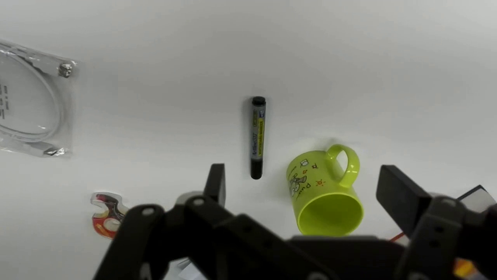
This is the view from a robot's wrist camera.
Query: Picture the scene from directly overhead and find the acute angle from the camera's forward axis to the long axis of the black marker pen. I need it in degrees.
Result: 4 deg
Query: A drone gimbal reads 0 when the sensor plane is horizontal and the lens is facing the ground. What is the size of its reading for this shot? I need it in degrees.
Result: 31 deg
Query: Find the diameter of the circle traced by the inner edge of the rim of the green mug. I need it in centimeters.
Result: 7.9 cm
